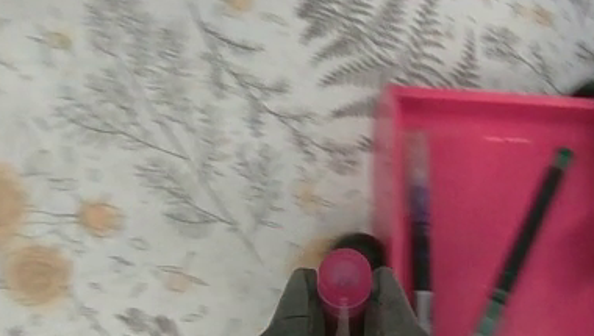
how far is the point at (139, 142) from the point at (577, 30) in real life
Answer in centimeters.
around 26.2 centimeters
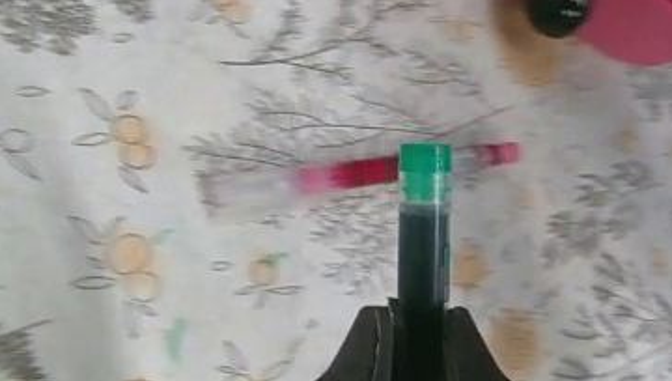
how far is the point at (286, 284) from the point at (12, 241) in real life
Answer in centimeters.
around 8.1 centimeters
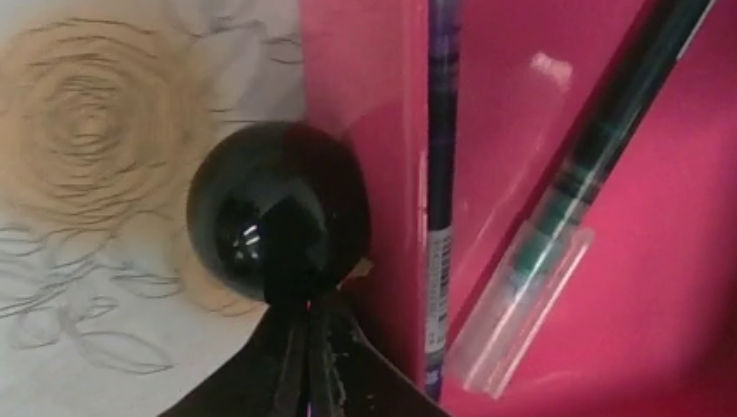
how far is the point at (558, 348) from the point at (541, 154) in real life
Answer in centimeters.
around 5.3 centimeters
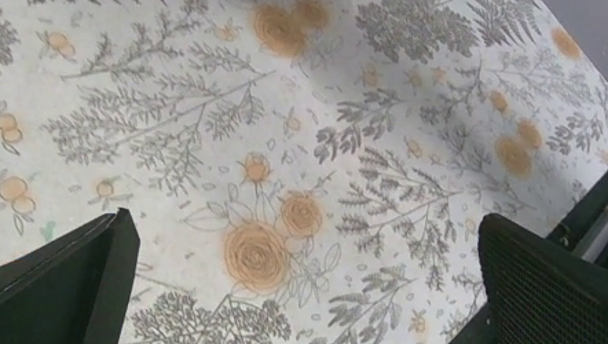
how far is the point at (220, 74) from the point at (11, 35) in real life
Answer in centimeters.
around 12.1 centimeters
